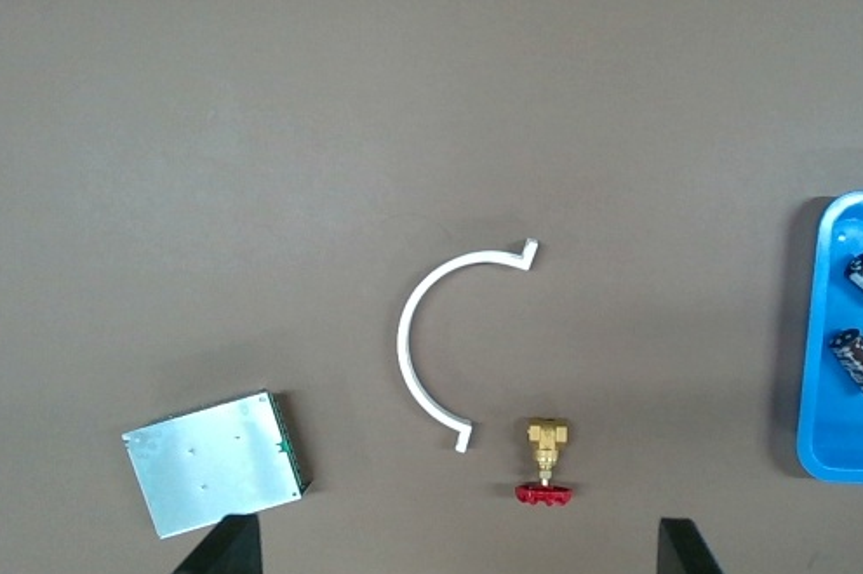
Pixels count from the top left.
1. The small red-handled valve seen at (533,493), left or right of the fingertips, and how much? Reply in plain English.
Compared with the fingertips, the small red-handled valve seen at (533,493) sits off to the side by 38 mm to the right.
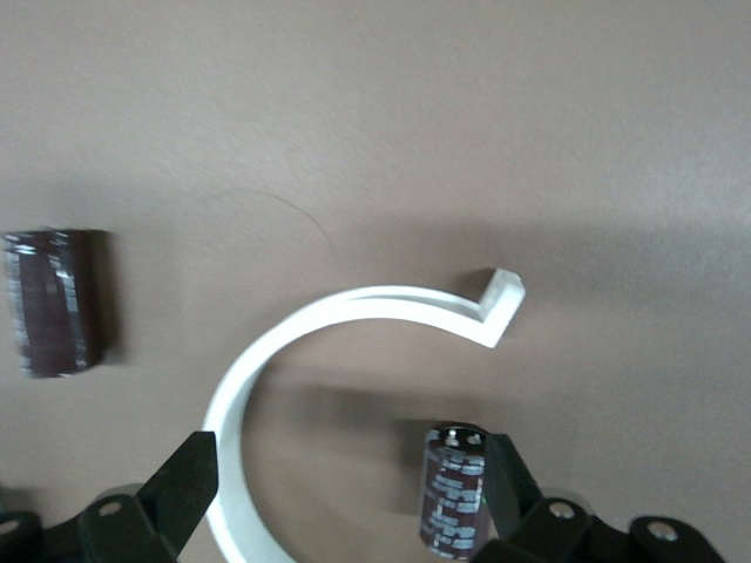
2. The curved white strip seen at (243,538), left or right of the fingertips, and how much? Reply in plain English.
Compared with the fingertips, the curved white strip seen at (243,538) sits off to the side by 51 mm to the left.
